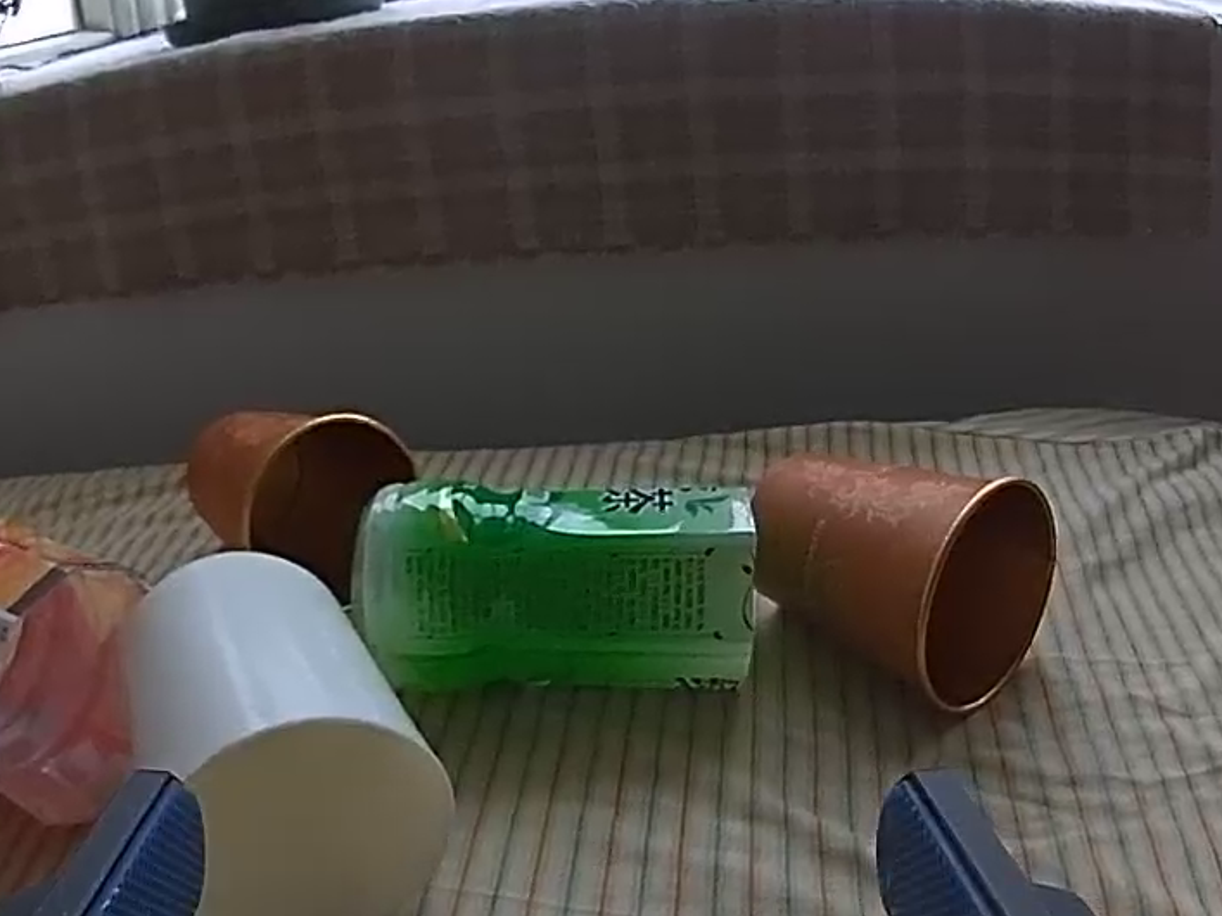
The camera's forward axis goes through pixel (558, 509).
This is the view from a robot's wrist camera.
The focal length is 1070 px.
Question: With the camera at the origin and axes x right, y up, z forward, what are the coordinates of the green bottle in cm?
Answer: [-2.0, -2.5, 30.1]

